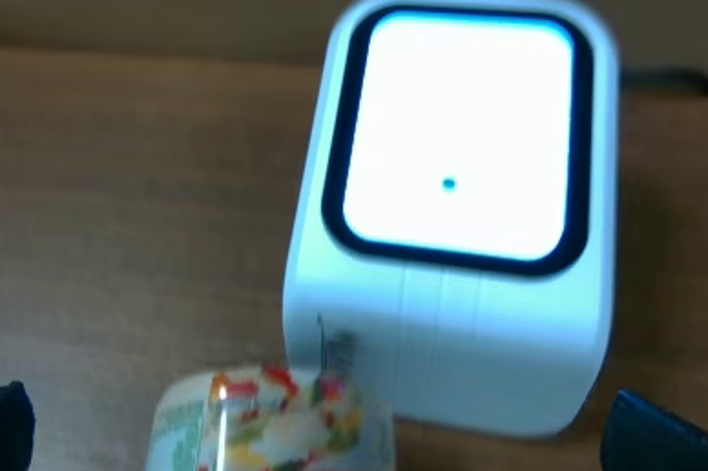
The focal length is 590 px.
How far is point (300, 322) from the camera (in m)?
0.180
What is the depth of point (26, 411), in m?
0.094
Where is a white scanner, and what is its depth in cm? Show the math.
Location: (451, 263)
Edge pixels: (301, 195), (614, 221)
Span in pixels = √((614 − 301)² + (221 − 195)²) = 314 px
True span ≈ 9.2 cm
Depth = focal length × true span / span in pixels = 590 × 9.2 / 314 = 17.3 cm
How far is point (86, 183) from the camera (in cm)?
28.5
